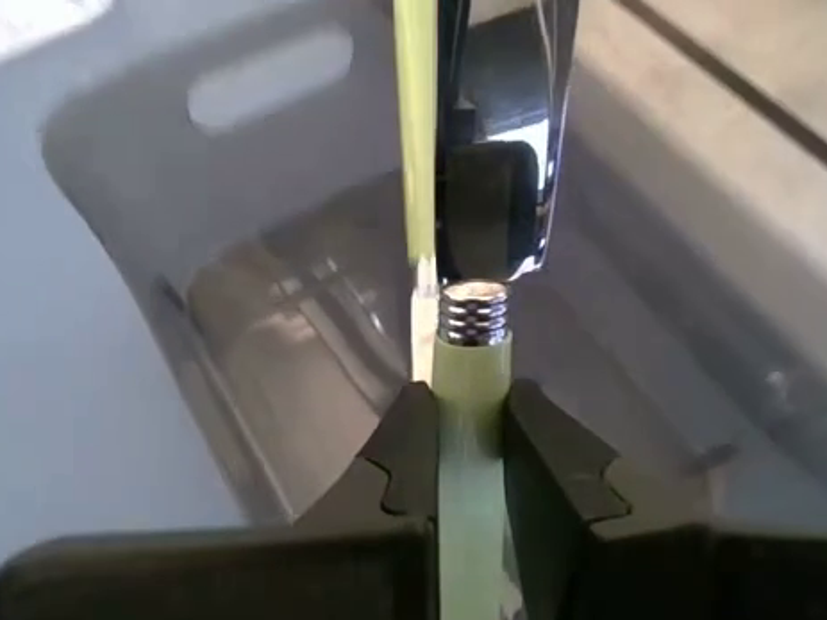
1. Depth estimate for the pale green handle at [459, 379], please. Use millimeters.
The camera is 95 mm from the pale green handle at [459, 379].
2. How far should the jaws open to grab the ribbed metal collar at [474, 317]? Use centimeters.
Probably around 1.1 cm.
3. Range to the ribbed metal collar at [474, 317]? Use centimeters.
The camera is 9.6 cm from the ribbed metal collar at [474, 317].
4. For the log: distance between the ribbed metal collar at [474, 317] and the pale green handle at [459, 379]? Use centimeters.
Just about 1.1 cm.
